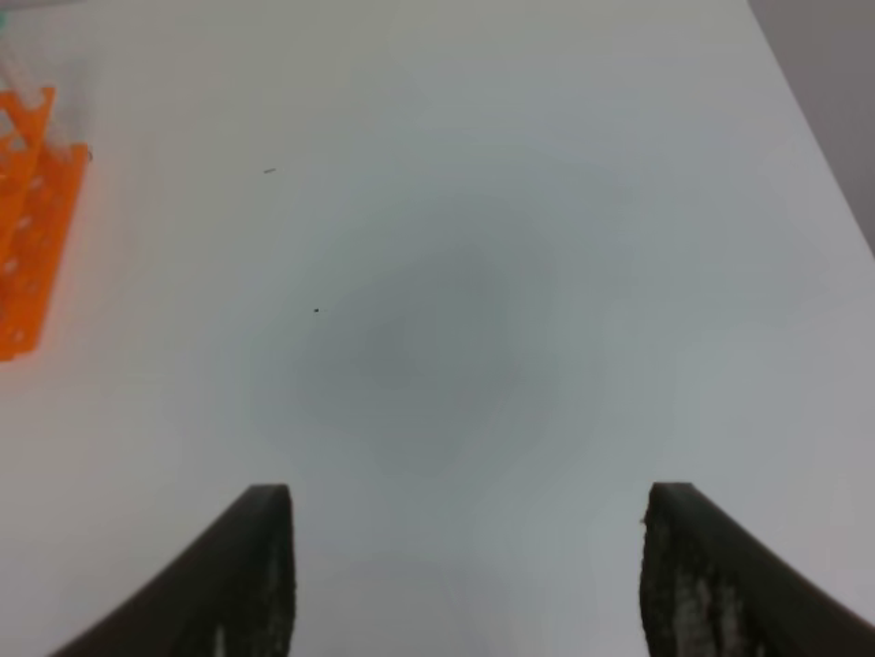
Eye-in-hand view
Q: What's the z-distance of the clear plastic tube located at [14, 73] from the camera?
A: About 49.4 centimetres
